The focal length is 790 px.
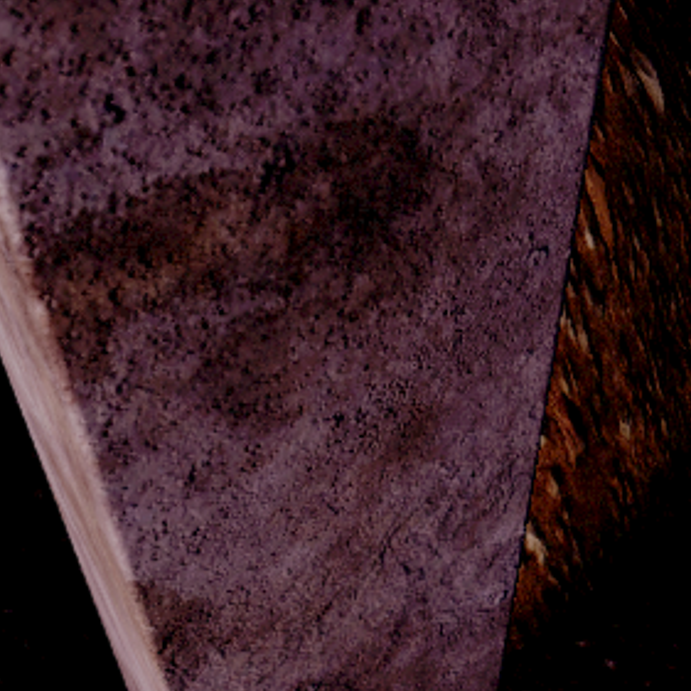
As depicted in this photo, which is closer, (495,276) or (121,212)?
(121,212)

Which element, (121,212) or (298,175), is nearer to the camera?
(121,212)

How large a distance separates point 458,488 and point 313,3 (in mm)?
728

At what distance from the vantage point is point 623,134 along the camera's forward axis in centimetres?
312

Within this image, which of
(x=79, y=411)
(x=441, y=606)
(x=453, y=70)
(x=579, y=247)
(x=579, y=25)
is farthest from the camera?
(x=579, y=247)

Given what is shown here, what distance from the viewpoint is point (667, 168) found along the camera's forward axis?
11.1ft

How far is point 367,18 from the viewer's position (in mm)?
609

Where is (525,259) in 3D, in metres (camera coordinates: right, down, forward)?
(0.19, -0.10, 0.92)

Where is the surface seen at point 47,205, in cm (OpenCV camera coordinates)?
(-21, -10, 52)

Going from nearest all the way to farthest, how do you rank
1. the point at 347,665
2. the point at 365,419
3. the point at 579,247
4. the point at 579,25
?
1. the point at 579,25
2. the point at 365,419
3. the point at 347,665
4. the point at 579,247

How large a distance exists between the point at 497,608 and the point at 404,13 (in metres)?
1.09

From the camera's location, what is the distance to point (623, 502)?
337 centimetres

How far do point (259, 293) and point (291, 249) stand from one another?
0.05 m

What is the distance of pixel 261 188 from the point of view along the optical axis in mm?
636

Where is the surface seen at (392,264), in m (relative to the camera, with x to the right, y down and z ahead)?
(0.04, -0.08, 0.79)

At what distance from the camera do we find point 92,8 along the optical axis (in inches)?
18.4

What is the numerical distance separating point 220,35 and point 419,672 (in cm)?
115

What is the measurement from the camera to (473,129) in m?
0.75

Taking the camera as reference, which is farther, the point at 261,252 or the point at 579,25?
the point at 579,25

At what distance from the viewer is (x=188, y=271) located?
636mm

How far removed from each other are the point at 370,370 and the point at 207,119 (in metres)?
0.37

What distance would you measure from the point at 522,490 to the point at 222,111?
33.3 inches

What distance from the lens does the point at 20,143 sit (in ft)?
1.60
